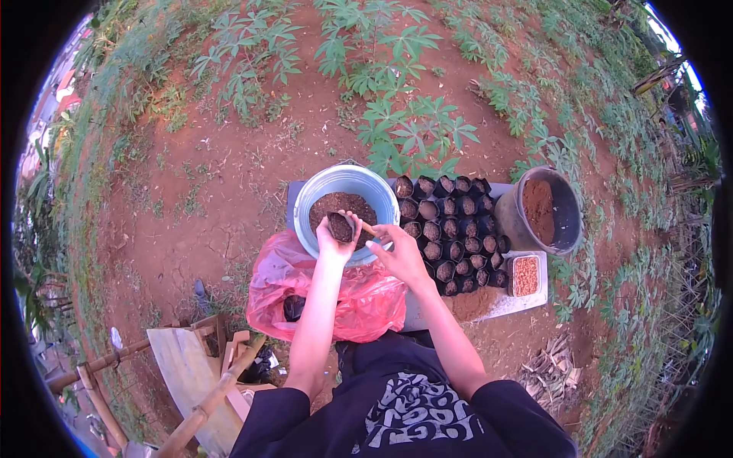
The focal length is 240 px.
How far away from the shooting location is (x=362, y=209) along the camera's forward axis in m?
0.700

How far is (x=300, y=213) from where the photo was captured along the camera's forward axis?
570 mm

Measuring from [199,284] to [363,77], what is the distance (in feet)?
5.767

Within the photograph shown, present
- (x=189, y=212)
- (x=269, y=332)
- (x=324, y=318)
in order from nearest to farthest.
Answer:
(x=324, y=318), (x=269, y=332), (x=189, y=212)

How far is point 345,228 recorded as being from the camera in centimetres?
48.1

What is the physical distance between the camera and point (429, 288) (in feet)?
1.368

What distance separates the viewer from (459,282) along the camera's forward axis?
0.687m

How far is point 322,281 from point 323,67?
1.332m

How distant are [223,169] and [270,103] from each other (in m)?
0.612

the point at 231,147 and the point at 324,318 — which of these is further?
the point at 231,147

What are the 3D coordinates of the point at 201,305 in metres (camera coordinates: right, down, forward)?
(-1.224, 0.503, 1.301)

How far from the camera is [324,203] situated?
64.2 centimetres

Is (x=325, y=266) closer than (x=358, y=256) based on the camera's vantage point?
Yes

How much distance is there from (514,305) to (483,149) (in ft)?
4.250

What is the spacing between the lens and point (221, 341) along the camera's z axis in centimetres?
115.8

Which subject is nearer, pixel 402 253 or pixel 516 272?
pixel 402 253

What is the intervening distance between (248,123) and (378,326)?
5.211 ft

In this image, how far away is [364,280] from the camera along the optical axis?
0.608m

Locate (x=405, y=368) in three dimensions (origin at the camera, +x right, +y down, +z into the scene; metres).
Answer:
(0.073, 0.289, 0.448)

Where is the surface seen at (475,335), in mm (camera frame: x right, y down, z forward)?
(775, 752, 1513)

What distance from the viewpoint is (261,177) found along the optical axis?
4.855 feet

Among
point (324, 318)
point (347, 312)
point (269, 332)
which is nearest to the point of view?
point (324, 318)

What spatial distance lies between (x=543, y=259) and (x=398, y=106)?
1408 mm
